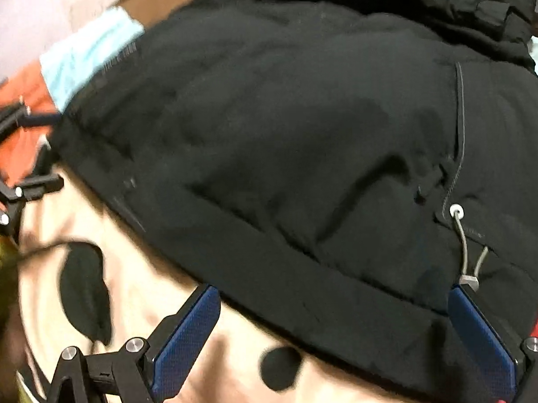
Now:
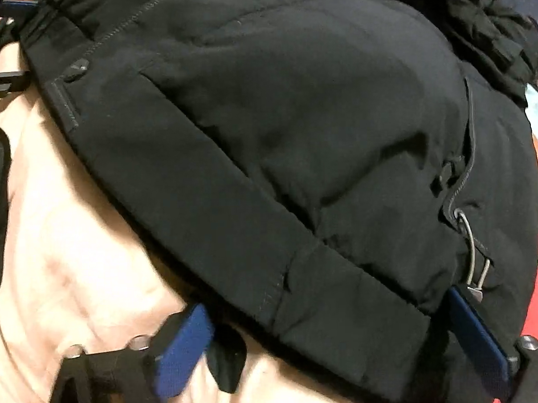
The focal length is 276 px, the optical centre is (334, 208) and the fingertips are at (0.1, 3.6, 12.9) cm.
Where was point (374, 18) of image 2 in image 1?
[340, 60]
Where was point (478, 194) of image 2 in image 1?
[476, 184]
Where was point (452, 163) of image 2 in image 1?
[441, 165]
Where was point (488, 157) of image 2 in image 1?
[485, 142]
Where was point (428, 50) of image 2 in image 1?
[399, 70]
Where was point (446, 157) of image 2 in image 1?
[435, 161]
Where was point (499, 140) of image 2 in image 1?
[501, 117]
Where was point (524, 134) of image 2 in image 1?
[530, 99]
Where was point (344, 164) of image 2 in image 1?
[329, 205]
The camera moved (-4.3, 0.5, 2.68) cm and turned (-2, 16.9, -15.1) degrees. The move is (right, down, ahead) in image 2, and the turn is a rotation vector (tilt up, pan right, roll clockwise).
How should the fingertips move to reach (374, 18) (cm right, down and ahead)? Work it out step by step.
Same point in image 1: (340, 60)
Lens distortion: large, but it mostly cancels out here
Without the rotation = (340, 60) rotated by (2, -16.9, 15.1) degrees = (299, 41)
Shift in x = 299 − 374 = -75 px
Pixels from centre = 299 − 334 = -35 px
Depth = (focal length × move right − pixels from centre × move ahead) ÷ shift = (276 × (-4.3) − (-35) × 2.68) ÷ (-75) = (-1186.8 − (-93.8)) ÷ (-75) = -1093 ÷ (-75) = 14.6 cm
Right of the camera ≈ 2.6 cm
Down from the camera ≈ -12.3 cm
Offset = (right, down, depth) − fingertips = (2.6, -12.3, 14.6) − (0.1, 3.6, 12.9) = (2.5, -15.9, 1.7) cm
If I closed now, would that point be between the fingertips? no
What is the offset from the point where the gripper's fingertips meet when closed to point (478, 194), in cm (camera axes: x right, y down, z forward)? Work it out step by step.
Same point in image 1: (476, 184)
Lens distortion: large, but it mostly cancels out here
Without the rotation = (476, 184) rotated by (2, -16.9, 15.1) degrees = (388, 201)
Shift in x = 388 − 478 = -90 px
Pixels from centre = 388 − 334 = 54 px
Depth = (focal length × move right − pixels from centre × move ahead) ÷ shift = (276 × (-4.3) − 54 × 2.68) ÷ (-90) = (-1186.8 − 144.72) ÷ (-90) = -1331.52 ÷ (-90) = 14.8 cm
Right of the camera ≈ 8.6 cm
Down from the camera ≈ -0.8 cm
Offset = (right, down, depth) − fingertips = (8.6, -0.8, 14.8) − (0.1, 3.6, 12.9) = (8.5, -4.4, 1.9) cm
If I closed now, would that point be between the fingertips? no
